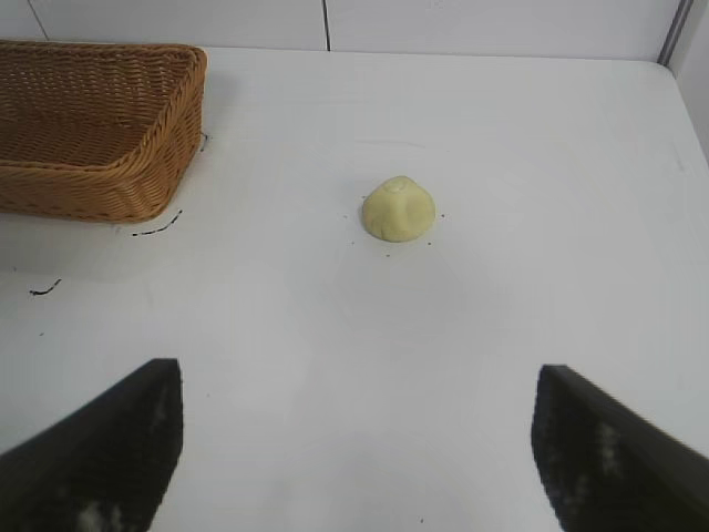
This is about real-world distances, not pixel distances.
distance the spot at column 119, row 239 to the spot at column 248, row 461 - 9.4 inches.
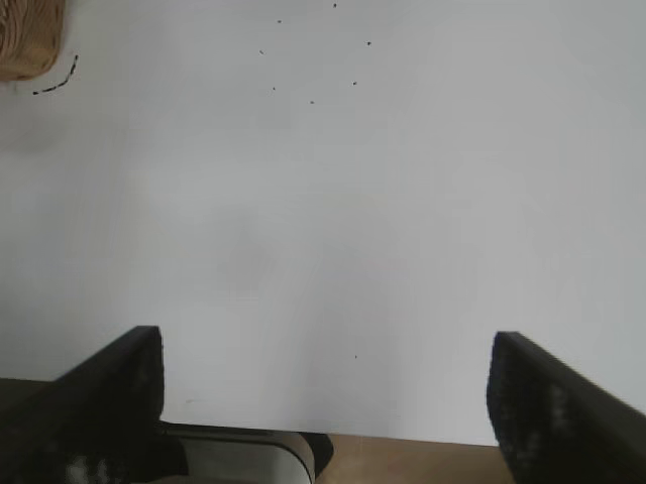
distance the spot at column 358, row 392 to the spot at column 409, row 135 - 7.9 inches.
